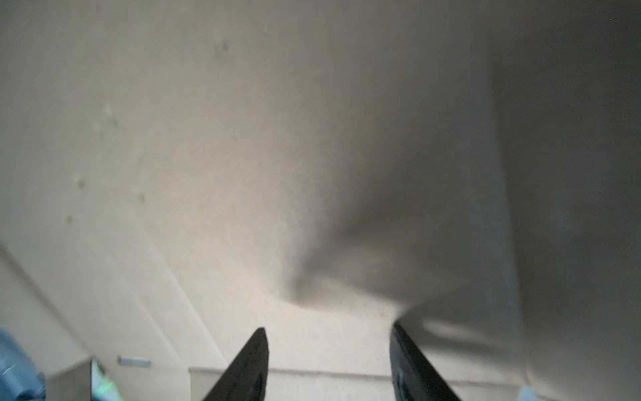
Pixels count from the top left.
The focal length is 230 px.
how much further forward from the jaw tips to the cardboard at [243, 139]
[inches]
0.9 in.
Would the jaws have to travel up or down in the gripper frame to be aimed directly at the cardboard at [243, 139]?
Up.
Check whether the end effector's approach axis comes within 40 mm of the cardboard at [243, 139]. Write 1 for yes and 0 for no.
0
